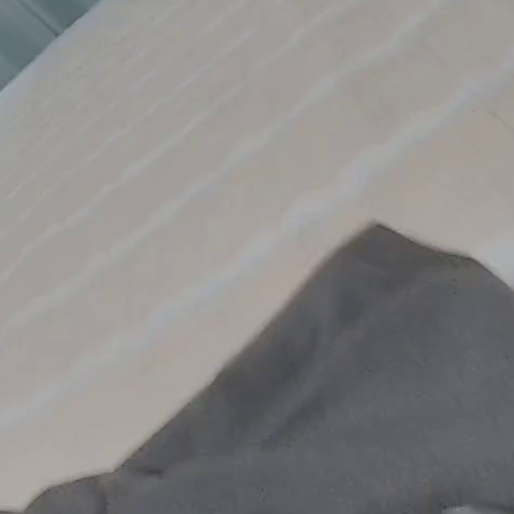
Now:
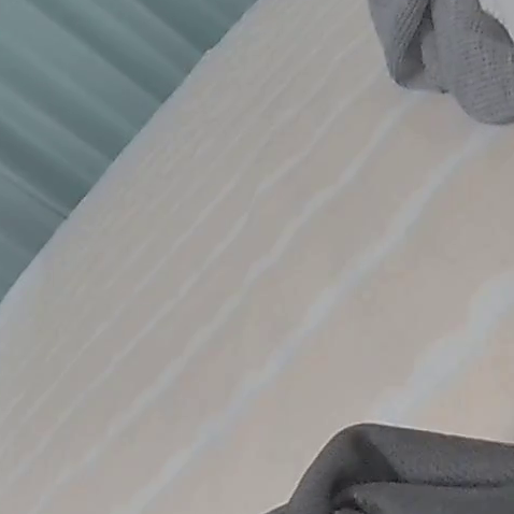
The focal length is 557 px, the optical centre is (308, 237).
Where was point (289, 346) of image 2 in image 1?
[285, 120]
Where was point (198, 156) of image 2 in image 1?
out of view
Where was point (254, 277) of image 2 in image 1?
[259, 71]
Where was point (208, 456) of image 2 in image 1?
[195, 206]
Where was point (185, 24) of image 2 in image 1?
out of view
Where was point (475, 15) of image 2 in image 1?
out of view
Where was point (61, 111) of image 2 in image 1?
out of view
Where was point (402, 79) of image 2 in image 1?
out of view
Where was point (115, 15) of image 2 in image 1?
out of view
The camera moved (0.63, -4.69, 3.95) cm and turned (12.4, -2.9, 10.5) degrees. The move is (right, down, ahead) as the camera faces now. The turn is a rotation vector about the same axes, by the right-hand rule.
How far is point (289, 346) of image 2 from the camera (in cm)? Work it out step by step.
In image 1: (285, 120)
Lens distortion: small
With the camera's turn undone = (285, 120) rotated by (-12.4, 2.9, -10.5) degrees = (304, 245)
Disparity in y = 245 - 346 = -101 px
Pixels from centre = 245 - 237 = 8 px
Depth = (focal length · move down - pixels from centre · move ahead) / disparity = (557 · (-4.69) - 8 · 3.95) / (-101) = (-2612.33 - 31.6) / (-101) = -2643.93 / (-101) = 26.2 cm
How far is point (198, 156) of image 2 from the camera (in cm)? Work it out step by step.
In image 1: out of view, so can't triangulate
Estimated depth ≈ 60.2 cm
